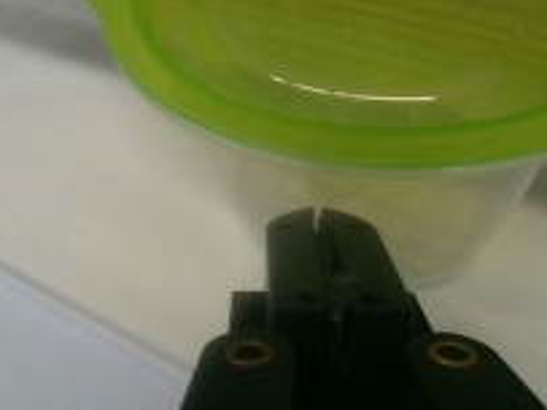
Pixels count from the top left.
What depth would a depth sensor at the camera report for the surface at [351, 165]?
Roughly 9.2 cm
Is the surface at [483, 389] nearer the camera than the surface at [464, 144], or is it the reverse?
The surface at [483, 389]
For this image, determine the depth of the surface at [127, 173].
Roughly 17.1 cm
How much distance separates the camera from the surface at [437, 265]?
Roughly 14.1 cm
Work out how far the surface at [165, 252] is from the camera's viewpoint.
Roughly 15.2 cm
How much distance separates the camera from the surface at [44, 12]?
Roughly 23.1 cm
How far apart, point to point, are the surface at [351, 165] and the surface at [464, 144]?
Roughly 1.8 cm
